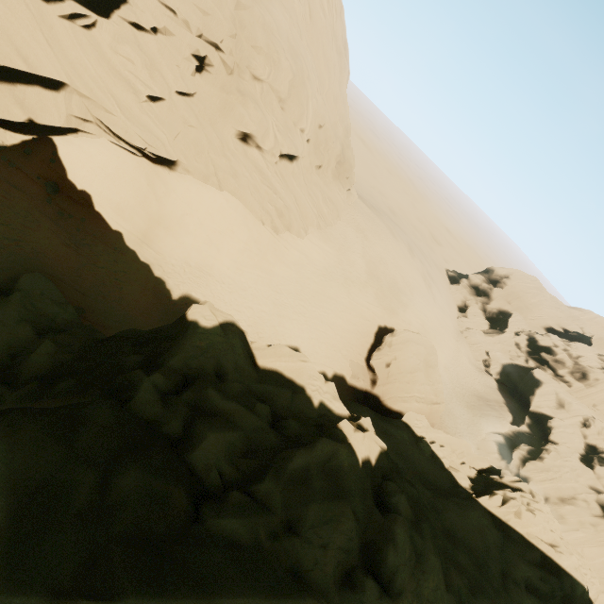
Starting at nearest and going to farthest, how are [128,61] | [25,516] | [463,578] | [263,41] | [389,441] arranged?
[25,516], [463,578], [389,441], [128,61], [263,41]

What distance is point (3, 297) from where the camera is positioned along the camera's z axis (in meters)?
11.2

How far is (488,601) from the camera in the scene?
9.09 meters

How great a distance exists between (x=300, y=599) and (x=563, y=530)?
39.0 metres

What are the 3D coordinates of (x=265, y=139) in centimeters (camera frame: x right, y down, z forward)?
(-297, -1332, 2470)

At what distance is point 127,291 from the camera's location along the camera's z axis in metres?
18.2

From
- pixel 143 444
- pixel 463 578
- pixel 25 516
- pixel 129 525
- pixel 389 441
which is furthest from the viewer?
pixel 389 441

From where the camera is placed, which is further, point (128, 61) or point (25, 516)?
point (128, 61)

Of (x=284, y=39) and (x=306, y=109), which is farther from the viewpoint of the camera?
(x=306, y=109)

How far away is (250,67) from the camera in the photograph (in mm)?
21172

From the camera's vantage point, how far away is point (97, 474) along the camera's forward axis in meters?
4.17

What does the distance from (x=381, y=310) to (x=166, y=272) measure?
970 inches

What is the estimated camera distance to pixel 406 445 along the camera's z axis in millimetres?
16547

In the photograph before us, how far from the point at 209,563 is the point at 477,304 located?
82.5 metres

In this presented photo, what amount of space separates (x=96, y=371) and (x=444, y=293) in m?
71.3

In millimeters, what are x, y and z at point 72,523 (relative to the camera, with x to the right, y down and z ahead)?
(-2598, 2502, 3414)

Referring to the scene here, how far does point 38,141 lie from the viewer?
16.6 metres

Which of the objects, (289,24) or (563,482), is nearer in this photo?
(289,24)

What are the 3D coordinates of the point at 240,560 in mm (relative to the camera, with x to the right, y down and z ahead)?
(-920, 3843, 4496)

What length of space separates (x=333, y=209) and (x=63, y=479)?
36520 millimetres

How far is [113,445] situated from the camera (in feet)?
15.8

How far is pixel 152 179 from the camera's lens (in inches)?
811

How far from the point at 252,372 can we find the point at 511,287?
81838 millimetres
